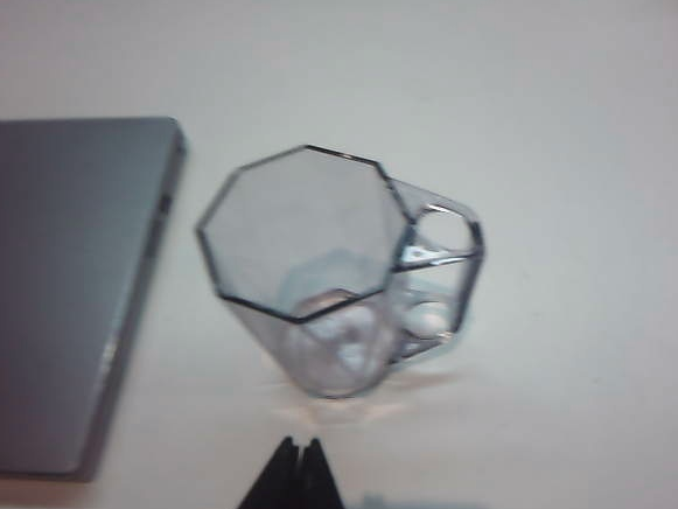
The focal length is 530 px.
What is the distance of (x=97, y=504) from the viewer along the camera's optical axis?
249 millimetres

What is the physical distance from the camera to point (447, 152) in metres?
0.35

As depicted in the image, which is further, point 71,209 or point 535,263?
point 71,209

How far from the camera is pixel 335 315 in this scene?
7.14 inches

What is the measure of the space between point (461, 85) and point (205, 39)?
0.698 ft

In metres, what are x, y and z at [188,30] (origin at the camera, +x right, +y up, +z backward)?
(-0.125, 0.186, -0.448)

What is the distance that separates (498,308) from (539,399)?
0.05m

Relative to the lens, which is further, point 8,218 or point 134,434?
point 8,218

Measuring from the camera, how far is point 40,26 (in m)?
0.47

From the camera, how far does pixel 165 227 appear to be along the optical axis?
13.05 inches

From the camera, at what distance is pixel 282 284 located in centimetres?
30.4

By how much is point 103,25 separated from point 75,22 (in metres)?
0.03

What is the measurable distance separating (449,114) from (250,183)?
0.20 metres

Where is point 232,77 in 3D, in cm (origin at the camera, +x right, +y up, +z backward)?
(-8.1, 13.5, -40.8)

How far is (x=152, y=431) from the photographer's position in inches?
10.45

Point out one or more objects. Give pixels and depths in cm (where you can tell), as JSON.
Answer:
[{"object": "laptop", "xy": [65, 292], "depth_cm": 29.1}, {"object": "water cup", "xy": [322, 267]}]

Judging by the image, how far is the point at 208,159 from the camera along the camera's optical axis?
0.36 m

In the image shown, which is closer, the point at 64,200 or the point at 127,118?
the point at 64,200
